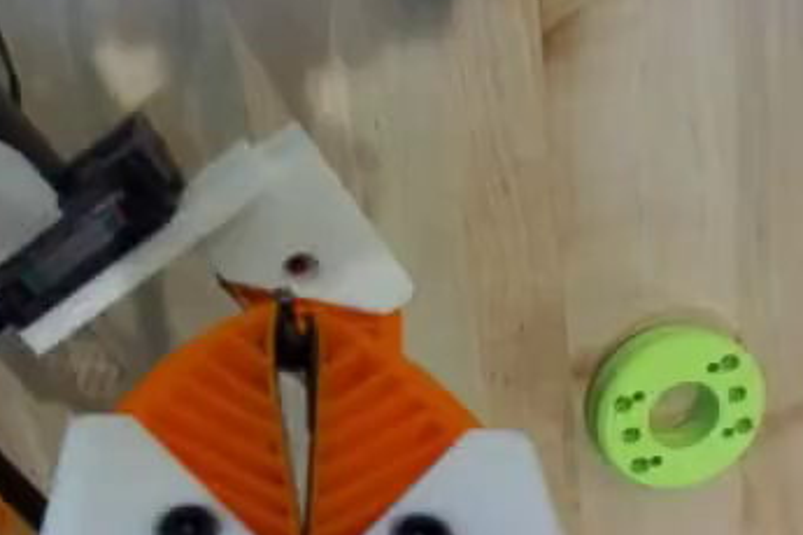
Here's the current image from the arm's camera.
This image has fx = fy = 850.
(1) 53 mm of clearance, enough for the green disc? (Y/N)
Solution: N
